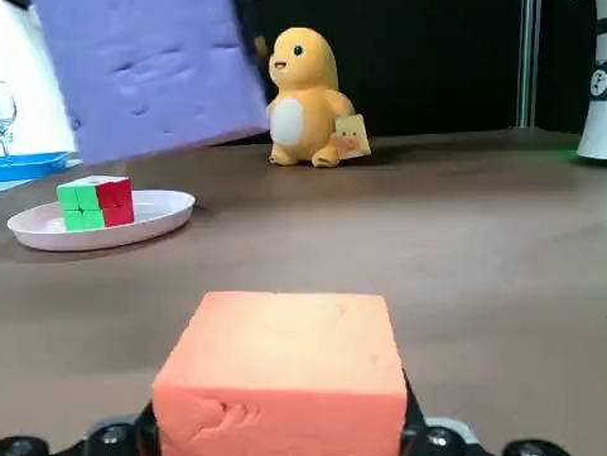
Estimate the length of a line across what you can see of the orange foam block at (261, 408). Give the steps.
Actual span ~ 5.8 cm
Edge pixels: (154, 408), (404, 408)
Span in pixels = 404 - 154 = 250 px
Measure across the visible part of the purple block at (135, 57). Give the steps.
Actual span ~ 7.2 cm
Edge pixels: (59, 82), (237, 26)
Span in pixels = sqrt((237 - 59)**2 + (82 - 26)**2) = 187 px
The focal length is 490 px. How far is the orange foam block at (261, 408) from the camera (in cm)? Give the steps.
Depth = focal length * actual span / span in pixels = 490 * 5.8 / 250 = 11.4 cm
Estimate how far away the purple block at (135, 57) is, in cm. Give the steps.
Depth = focal length * actual span / span in pixels = 490 * 7.2 / 187 = 18.9 cm
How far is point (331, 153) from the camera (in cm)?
83.7
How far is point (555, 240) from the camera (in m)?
0.399
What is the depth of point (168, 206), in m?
0.546
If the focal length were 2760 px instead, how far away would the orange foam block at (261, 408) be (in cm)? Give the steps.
Depth = focal length * actual span / span in pixels = 2760 * 5.8 / 250 = 64.0 cm
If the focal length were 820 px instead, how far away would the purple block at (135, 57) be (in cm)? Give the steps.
Depth = focal length * actual span / span in pixels = 820 * 7.2 / 187 = 31.6 cm
